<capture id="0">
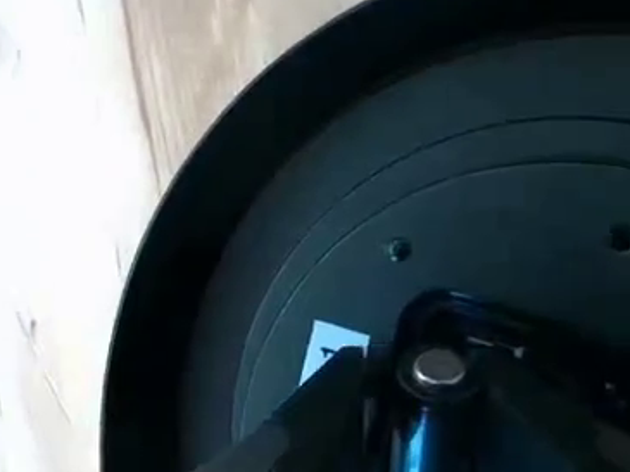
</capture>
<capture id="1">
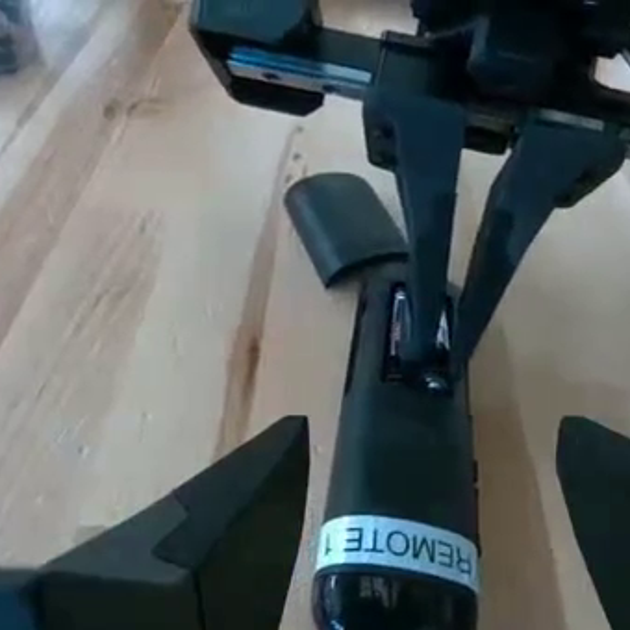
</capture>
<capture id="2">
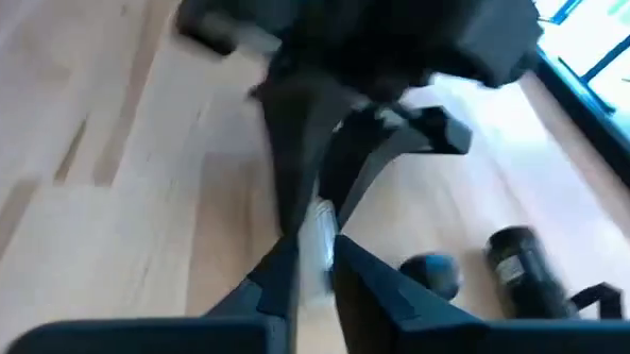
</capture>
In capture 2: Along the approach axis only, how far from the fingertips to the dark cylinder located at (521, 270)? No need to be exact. about 3 inches
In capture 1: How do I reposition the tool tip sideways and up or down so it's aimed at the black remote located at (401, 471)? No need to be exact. 0 inches left, 1 inch down
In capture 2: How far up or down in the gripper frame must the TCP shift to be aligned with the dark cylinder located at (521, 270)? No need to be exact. 2 inches down
